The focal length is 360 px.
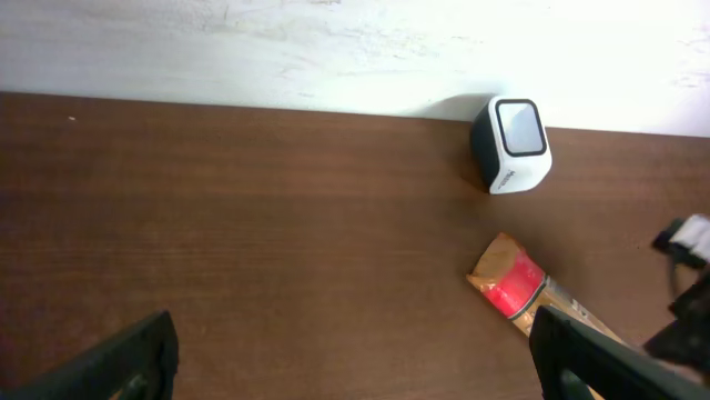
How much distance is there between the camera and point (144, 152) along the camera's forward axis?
45.5 centimetres

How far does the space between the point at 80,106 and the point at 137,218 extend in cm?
19.2

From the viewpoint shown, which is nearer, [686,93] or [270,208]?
[270,208]

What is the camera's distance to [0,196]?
0.394m

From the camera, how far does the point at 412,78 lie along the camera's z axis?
519 mm

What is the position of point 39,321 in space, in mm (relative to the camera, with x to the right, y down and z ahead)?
(-304, 115, 342)

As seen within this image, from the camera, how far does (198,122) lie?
0.495 metres

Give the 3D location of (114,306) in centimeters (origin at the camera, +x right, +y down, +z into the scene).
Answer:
(-24.5, 10.6, 36.2)

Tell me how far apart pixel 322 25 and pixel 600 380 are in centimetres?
45.0

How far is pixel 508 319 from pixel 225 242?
1.162 feet

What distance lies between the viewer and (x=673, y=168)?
659 millimetres

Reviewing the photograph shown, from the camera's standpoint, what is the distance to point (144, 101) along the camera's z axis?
49.6 centimetres

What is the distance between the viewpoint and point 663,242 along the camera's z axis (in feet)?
1.144

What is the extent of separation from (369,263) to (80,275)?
312 millimetres

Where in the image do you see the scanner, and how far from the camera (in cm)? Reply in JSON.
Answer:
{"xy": [513, 142], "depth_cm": 50.1}

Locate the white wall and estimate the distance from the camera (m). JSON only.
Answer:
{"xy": [334, 45], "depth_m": 0.458}

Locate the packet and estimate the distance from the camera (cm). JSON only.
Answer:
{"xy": [509, 283], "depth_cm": 42.9}

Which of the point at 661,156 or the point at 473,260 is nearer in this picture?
the point at 473,260

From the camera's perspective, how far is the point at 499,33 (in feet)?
1.534
